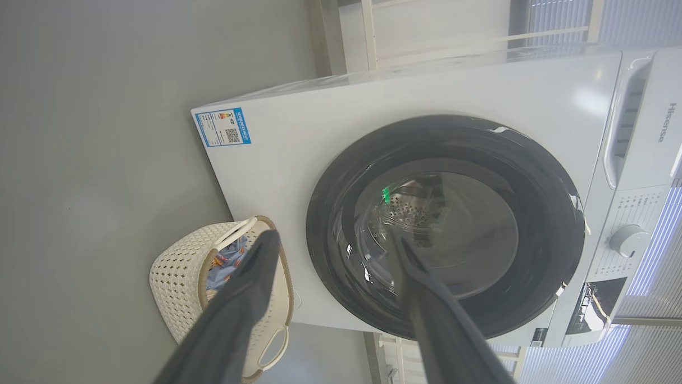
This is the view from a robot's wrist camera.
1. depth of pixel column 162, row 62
483 millimeters
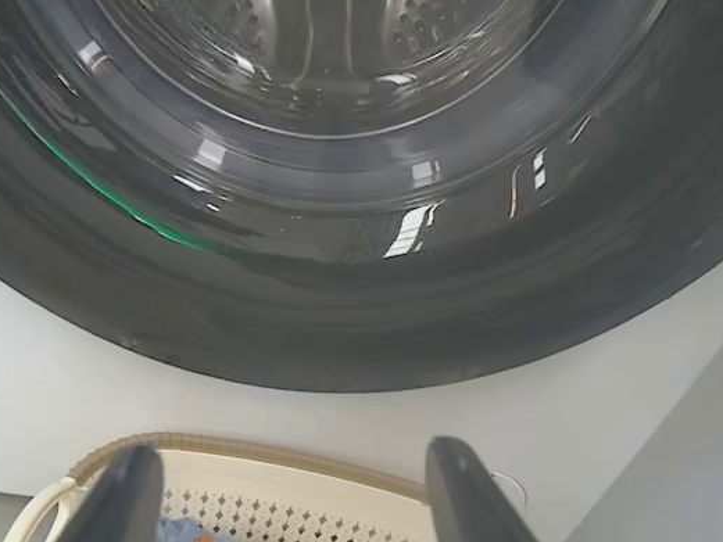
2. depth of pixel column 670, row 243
334 millimeters
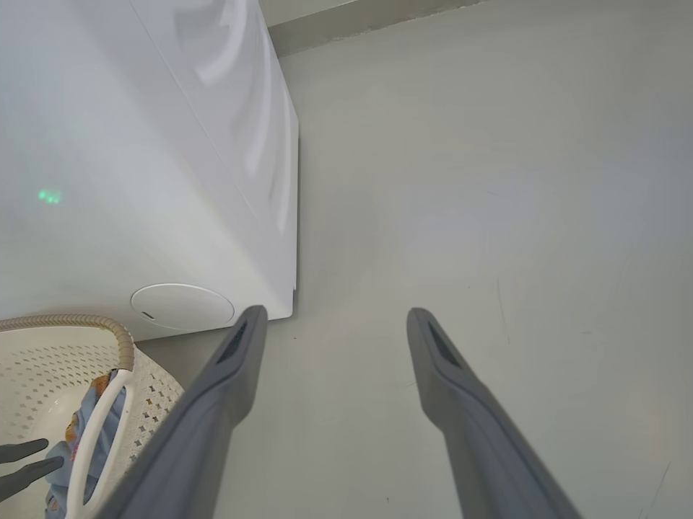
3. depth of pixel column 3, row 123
194 millimeters
